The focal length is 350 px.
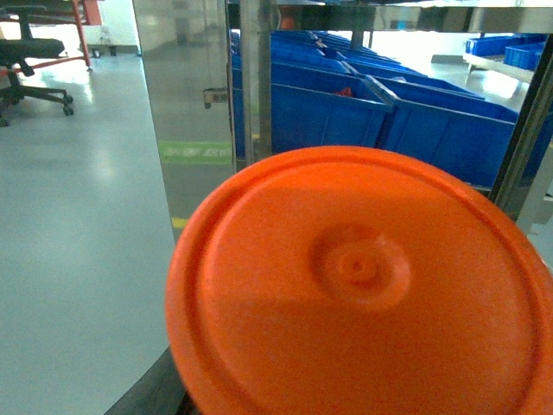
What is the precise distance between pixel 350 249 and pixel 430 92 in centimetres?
120.4

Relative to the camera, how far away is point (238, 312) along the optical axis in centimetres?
7.1

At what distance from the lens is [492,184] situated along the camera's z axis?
91.8 cm

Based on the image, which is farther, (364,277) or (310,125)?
(310,125)

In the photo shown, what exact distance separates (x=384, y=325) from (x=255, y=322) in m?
0.026

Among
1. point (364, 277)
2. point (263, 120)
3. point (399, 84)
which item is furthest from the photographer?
point (399, 84)

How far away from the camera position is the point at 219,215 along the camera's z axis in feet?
0.258

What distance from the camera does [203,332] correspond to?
0.223ft

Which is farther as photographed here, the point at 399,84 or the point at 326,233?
the point at 399,84

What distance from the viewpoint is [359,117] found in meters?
0.809

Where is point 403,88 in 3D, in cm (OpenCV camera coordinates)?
(38.7, -40.5, 110.7)

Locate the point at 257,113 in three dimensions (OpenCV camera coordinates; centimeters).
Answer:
(-4.6, -19.3, 66.3)

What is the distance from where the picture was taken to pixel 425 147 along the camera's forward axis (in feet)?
2.831

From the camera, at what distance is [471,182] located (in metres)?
0.922

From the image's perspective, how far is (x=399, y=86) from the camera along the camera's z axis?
1.107 metres

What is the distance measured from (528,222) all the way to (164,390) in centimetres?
92.6

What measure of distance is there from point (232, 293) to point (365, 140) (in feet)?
2.701

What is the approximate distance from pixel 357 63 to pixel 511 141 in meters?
0.869

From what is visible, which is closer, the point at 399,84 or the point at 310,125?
the point at 310,125

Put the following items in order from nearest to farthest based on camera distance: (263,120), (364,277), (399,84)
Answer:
(364,277) → (263,120) → (399,84)

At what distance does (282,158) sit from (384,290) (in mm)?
36

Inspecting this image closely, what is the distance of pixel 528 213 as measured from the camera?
76.8 centimetres

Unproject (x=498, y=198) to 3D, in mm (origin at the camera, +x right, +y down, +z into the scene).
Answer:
(507, -39, 810)
